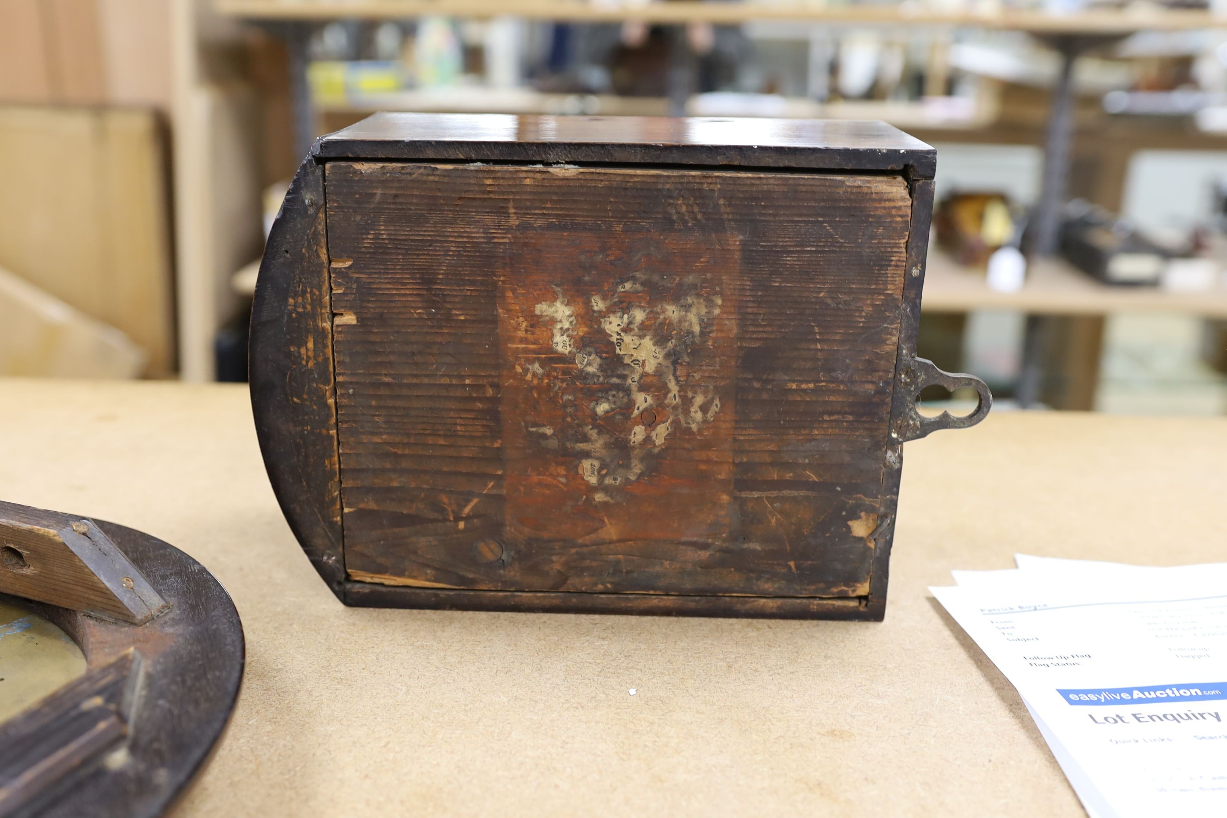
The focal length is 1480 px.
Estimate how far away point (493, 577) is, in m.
0.812
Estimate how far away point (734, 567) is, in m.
0.804
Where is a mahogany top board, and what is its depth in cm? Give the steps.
Location: (633, 142)
Edges: (324, 138), (933, 152)
Apparent span = √((933 - 324)² + (152 - 138)²) = 609 px
Real span ≈ 30.6 cm
Distance = focal length · real span / apparent span = 1480 · 30.6 / 609 = 74.4 cm
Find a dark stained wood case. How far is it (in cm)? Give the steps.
Location: (600, 360)
Edges: (250, 366), (980, 384)
Apparent span = √((980 - 250)² + (384 - 366)²) = 730 px
Real span ≈ 38.1 cm
Distance = focal length · real span / apparent span = 1480 · 38.1 / 730 = 77.2 cm
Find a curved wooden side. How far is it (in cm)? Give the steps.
Location: (300, 376)
Edges: (303, 162), (340, 596)
Apparent span = √((340 - 303)² + (596 - 162)²) = 436 px
Real span ≈ 22.8 cm
Distance = focal length · real span / apparent span = 1480 · 22.8 / 436 = 77.4 cm
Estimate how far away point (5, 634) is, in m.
0.714
